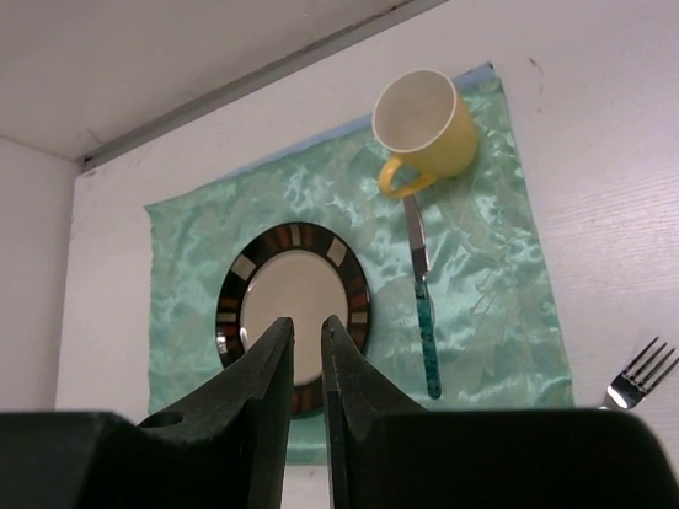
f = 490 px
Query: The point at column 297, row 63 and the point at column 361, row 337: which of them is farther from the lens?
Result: point at column 297, row 63
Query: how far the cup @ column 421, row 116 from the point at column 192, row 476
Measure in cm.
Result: 45.9
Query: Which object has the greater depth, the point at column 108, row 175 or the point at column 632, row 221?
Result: point at column 108, row 175
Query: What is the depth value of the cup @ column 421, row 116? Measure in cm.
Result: 47.0
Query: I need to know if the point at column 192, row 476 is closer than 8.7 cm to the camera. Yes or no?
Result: yes
